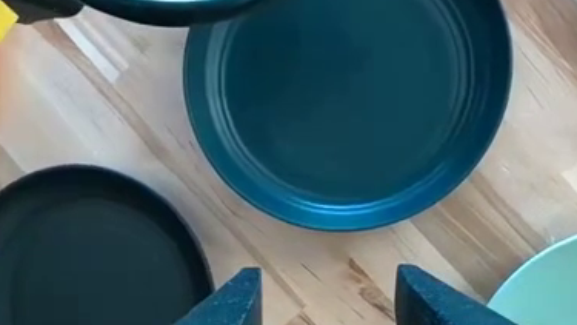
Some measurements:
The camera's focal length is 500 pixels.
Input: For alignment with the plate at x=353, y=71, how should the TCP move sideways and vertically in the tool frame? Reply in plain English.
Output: Move 33 millimetres right and 21 millimetres up to align with the plate at x=353, y=71.
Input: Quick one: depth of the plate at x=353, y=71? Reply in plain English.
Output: Looks like 324 millimetres.
